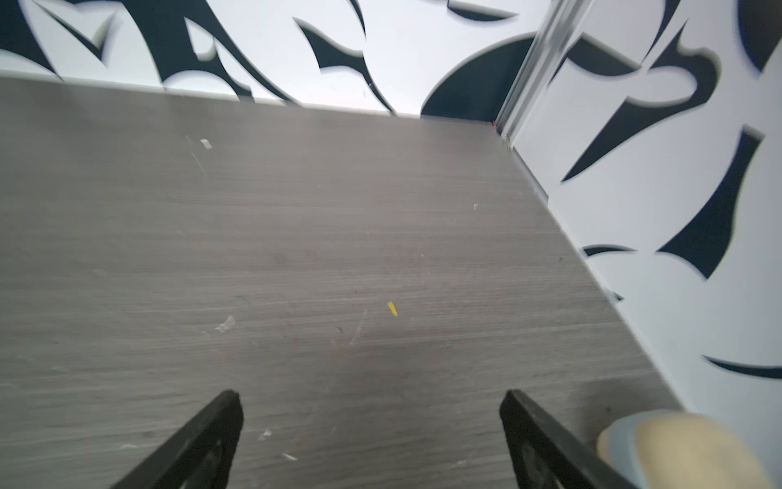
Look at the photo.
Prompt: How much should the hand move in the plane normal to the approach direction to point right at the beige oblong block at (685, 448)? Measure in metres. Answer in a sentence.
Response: Aligning the claw with the beige oblong block at (685, 448) in the tool frame takes 0.169 metres right and 0.069 metres down.

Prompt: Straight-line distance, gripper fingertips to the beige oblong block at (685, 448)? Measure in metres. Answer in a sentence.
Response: The beige oblong block at (685, 448) sits 0.184 metres from the gripper's fingertips.

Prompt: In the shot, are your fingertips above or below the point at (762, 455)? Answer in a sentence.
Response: The fingertips appear above the point at (762, 455) in the shot.

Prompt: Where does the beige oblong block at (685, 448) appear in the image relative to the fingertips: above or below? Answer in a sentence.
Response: In the image, the beige oblong block at (685, 448) is below the fingertips.

